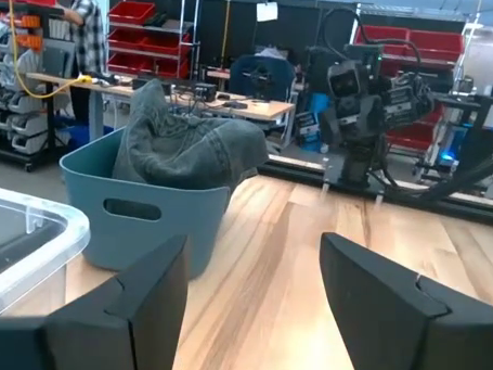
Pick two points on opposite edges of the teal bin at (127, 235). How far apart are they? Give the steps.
Real size ≈ 17.9 cm
Edges: (62, 172), (211, 253)
Size in pixels = √((211 - 62)² + (253 - 172)²) = 170 px
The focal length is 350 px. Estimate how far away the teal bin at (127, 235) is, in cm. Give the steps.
Depth = focal length × real size / size in pixels = 350 × 17.9 / 170 = 36.9 cm
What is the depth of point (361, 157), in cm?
71.0
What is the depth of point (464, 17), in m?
3.112
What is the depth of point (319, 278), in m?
0.434
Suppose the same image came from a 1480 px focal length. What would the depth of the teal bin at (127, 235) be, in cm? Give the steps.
Depth = focal length × real size / size in pixels = 1480 × 17.9 / 170 = 155.8 cm
